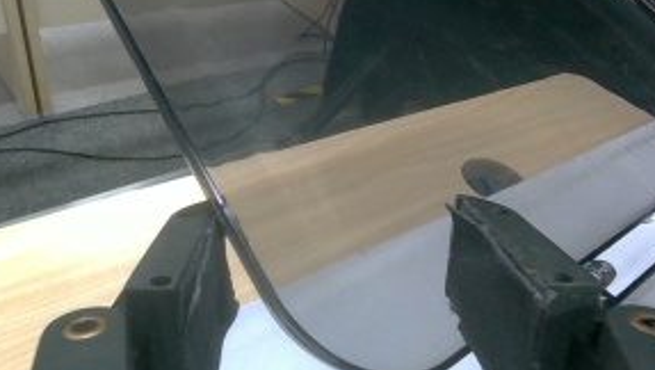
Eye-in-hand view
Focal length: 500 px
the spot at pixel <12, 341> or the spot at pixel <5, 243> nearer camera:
the spot at pixel <12, 341>
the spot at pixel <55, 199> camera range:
1086 mm
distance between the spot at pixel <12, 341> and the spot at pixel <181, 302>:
164 mm
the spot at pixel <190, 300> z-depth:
76 mm
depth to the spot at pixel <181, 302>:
73 mm
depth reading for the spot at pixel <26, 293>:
206 mm
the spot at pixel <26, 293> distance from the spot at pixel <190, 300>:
173 mm
